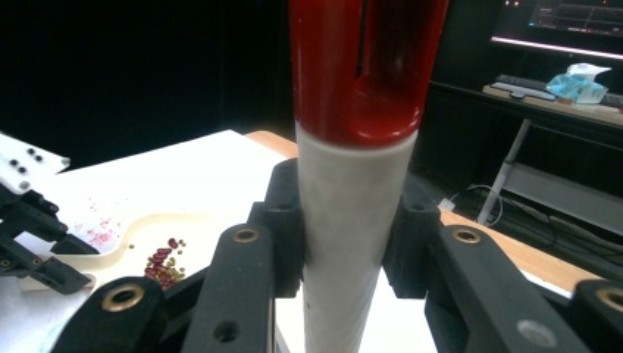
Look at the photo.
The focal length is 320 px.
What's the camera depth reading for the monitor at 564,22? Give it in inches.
48.8

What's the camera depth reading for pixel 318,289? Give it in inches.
3.5

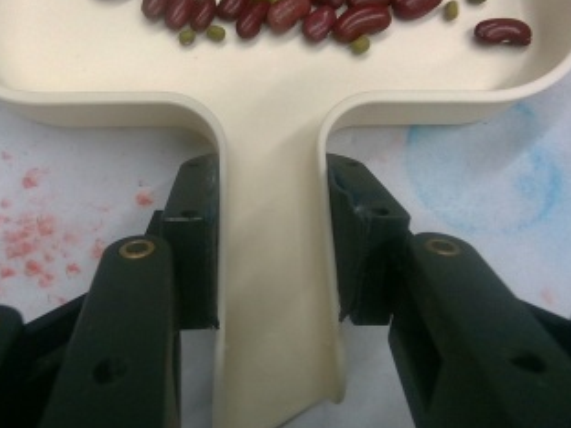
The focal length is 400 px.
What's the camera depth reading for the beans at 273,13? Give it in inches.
4.3

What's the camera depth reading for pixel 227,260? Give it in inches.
3.7

